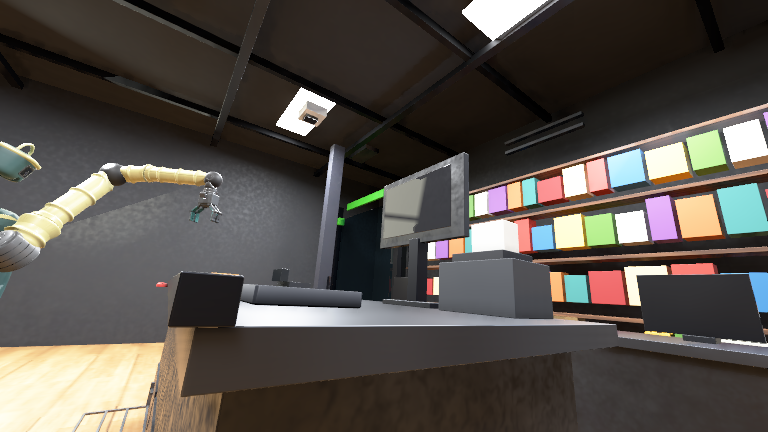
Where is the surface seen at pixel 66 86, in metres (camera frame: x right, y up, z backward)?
(-4.690, 1.913, -4.322)

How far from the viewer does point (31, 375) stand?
272.6cm

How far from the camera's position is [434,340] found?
0.41 m

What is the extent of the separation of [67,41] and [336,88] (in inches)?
125.23

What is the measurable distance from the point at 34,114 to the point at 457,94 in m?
5.98

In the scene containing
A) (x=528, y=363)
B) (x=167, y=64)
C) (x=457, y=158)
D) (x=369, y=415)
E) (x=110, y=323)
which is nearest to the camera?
(x=369, y=415)

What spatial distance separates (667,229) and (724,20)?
222.1cm

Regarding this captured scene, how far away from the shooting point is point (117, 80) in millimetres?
3880

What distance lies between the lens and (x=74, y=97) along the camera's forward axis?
4449mm

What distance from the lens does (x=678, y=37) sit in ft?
9.59

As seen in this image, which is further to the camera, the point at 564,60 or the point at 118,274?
the point at 118,274

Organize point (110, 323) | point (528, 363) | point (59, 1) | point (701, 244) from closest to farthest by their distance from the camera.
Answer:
1. point (528, 363)
2. point (701, 244)
3. point (59, 1)
4. point (110, 323)

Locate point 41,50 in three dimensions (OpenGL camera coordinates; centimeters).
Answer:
(-409.9, 198.1, -350.2)

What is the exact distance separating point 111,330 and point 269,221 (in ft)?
9.10

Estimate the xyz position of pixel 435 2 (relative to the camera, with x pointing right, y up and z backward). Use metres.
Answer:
(0.482, 1.997, -2.738)

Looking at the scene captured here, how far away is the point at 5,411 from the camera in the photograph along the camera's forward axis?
6.559 feet

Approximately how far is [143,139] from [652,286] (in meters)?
6.61

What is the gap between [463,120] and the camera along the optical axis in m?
4.50

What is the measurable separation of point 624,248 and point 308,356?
3.98m

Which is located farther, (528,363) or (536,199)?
(536,199)

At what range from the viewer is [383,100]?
4.16m

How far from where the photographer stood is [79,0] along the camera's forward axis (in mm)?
2954

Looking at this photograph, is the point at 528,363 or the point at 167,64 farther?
the point at 167,64
